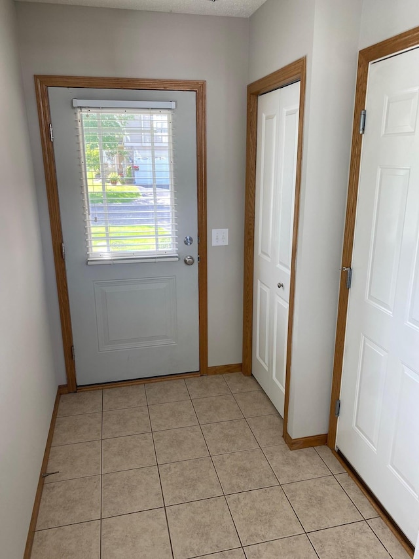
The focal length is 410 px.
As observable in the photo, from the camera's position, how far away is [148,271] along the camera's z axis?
9.71 ft

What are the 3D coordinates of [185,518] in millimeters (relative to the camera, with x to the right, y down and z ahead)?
(-113, 1128, 1953)

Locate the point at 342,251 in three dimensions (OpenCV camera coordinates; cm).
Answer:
(70, -14, 217)

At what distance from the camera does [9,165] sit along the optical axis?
78.7 inches

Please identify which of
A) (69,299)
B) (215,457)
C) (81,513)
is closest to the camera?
(81,513)

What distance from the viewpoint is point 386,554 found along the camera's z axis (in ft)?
5.77

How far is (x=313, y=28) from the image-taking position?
1881 mm

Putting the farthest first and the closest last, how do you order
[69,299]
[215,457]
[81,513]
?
[69,299] → [215,457] → [81,513]

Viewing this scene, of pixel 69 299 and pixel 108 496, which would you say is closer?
pixel 108 496

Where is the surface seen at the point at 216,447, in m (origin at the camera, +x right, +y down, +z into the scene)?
(0.04, 0.99, 2.44)

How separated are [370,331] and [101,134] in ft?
6.54

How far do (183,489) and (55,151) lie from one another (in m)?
2.13

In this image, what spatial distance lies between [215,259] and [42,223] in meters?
1.20

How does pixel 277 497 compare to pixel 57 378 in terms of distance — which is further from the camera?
pixel 57 378

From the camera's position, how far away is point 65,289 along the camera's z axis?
285cm

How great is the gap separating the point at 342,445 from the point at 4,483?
171 cm

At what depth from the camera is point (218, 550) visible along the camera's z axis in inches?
70.5

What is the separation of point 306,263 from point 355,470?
1131 mm

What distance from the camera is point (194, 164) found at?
2834 millimetres

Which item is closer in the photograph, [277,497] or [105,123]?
[277,497]

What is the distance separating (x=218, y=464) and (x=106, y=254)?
5.00ft

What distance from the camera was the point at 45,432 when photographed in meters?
2.38

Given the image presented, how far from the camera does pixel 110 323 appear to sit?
300 cm
